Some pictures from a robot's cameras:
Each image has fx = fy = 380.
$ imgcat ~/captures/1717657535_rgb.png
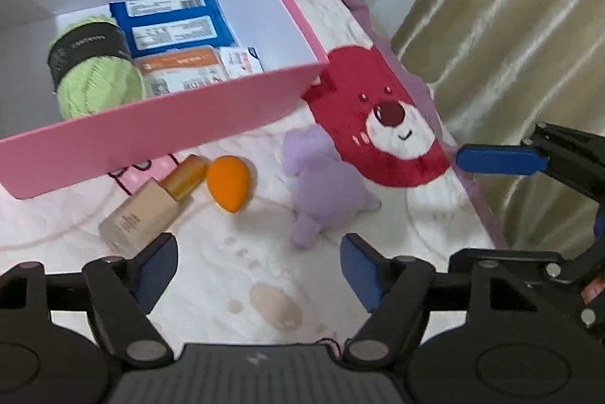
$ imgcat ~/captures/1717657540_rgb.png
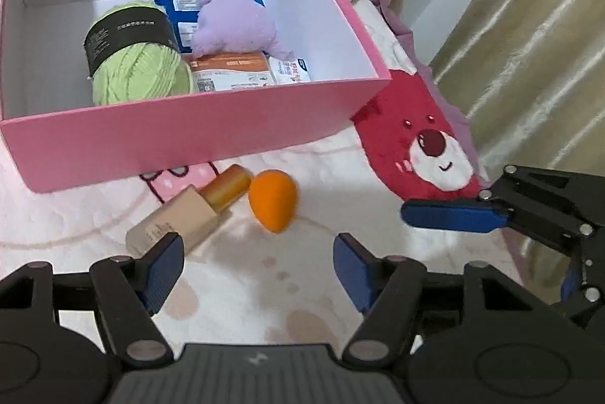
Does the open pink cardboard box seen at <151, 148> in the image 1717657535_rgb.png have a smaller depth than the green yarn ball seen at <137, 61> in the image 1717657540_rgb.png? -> no
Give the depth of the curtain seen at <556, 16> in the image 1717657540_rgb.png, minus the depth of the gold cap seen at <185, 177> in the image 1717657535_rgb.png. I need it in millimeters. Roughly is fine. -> 183 mm
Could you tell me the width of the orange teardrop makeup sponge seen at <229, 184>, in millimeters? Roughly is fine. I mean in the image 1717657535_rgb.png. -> roughly 44 mm
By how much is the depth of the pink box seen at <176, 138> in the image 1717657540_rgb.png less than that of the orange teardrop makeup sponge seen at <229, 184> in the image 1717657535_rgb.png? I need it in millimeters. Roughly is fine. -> 75 mm
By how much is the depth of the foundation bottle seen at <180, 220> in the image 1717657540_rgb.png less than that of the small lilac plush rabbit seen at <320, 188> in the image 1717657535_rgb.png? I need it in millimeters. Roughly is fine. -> 125 mm
